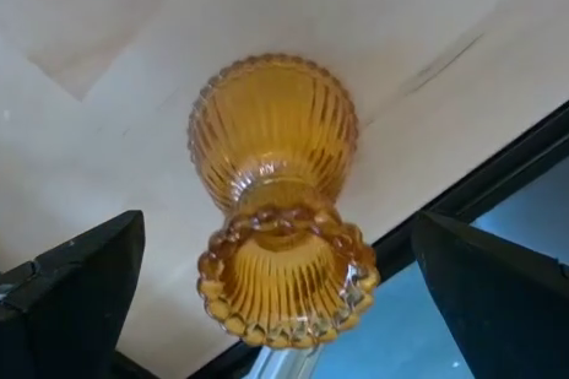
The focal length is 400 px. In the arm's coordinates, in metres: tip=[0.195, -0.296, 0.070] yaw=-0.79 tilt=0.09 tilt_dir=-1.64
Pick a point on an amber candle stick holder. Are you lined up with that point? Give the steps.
Amber candle stick holder: pixel (290, 279)
Going straight down, the gripper lands at: (278, 231)
Error right in the picture ≈ 0.001 m
Error up in the picture ≈ -0.004 m
Picture right, in the arm's axes = (cos(yaw), sin(yaw)) = (cos(-0.79), sin(-0.79)) = (0.704, -0.710)
Picture up, in the arm's axes = (-sin(yaw), cos(yaw)) = (0.710, 0.704)
Move = error right * picture right + error up * picture up = 0.001 * (0.704, -0.710) + (-0.004) * (0.710, 0.704) = (-0.002, -0.004) m
Goal = tip + move = (0.195, -0.296) + (-0.002, -0.004) = (0.193, -0.300) m
Length of the move = sqrt((-0.002)^2 + (-0.004)^2) = 0.004 m
Lined up (within 0.02 m)? 0.004 < 0.02, so yes
